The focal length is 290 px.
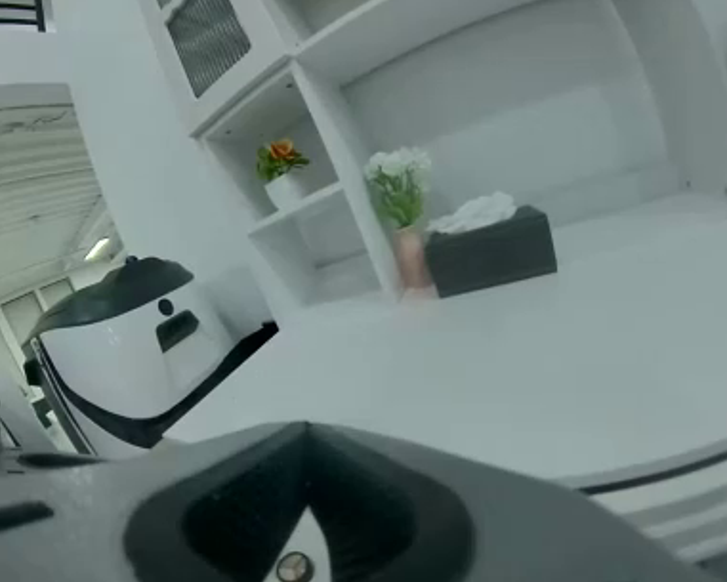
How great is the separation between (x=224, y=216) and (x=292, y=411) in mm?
790

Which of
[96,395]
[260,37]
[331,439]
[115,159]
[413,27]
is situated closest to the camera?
[331,439]

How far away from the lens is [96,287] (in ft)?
1.879

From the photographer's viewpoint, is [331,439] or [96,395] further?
[96,395]

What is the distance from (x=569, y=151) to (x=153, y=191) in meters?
1.389

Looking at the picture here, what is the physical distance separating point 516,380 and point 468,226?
32.5 centimetres

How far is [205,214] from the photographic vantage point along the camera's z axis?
917mm

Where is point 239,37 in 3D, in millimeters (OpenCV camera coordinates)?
(-220, -496, 412)

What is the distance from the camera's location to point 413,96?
0.605 m

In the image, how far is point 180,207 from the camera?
3.091ft

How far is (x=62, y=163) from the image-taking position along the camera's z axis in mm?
1591

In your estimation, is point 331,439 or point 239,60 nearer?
point 331,439

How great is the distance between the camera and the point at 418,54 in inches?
22.07

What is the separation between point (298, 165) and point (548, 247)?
491mm

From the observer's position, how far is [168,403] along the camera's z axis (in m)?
0.633

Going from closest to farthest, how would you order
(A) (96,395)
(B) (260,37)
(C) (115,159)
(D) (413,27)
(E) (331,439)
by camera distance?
(E) (331,439), (B) (260,37), (D) (413,27), (A) (96,395), (C) (115,159)

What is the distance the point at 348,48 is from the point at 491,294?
0.524 metres

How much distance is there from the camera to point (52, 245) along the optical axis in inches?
98.09

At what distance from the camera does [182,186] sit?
2.951 feet

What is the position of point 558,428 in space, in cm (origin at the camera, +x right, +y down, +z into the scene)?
(15.4, 10.5, 19.7)

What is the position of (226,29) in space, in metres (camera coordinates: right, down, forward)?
(-0.253, -0.529, 0.411)

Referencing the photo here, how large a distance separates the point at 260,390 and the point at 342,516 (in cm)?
38.2

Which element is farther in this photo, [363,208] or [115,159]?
[115,159]
